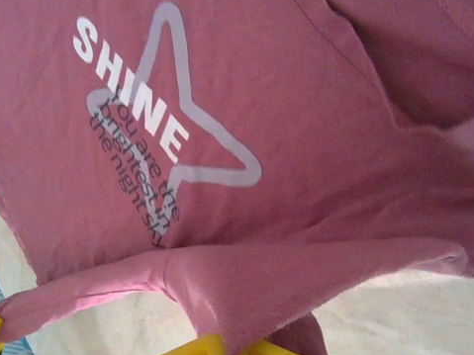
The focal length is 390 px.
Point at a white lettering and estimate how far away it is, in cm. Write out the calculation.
Pixel: (86, 30)
Opposite edges: (81, 58), (88, 19)
Span in pixels = √((88 - 81)² + (58 - 19)²) = 40 px
Real span ≈ 3.3 cm
Depth = focal length · real span / span in pixels = 390 · 3.3 / 40 = 32.2 cm
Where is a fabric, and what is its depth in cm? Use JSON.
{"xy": [242, 145], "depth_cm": 25.7}
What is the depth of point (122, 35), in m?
0.29
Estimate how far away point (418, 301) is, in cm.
22.1
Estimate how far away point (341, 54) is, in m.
0.20
